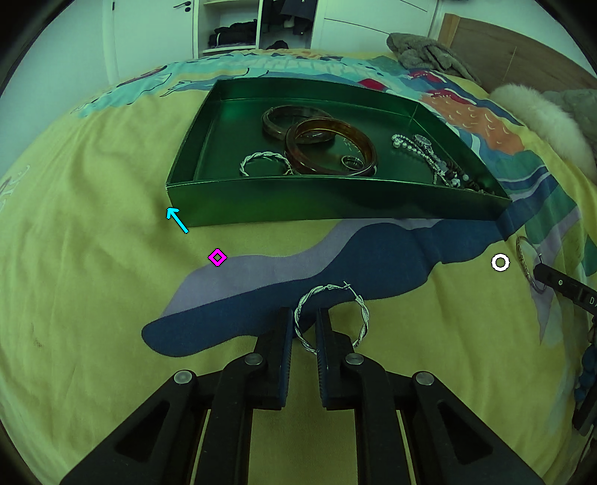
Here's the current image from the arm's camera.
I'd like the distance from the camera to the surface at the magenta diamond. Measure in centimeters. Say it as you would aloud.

twelve centimetres

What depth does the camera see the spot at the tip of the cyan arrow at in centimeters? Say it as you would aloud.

thirteen centimetres

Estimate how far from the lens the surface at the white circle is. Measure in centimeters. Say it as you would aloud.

fifteen centimetres

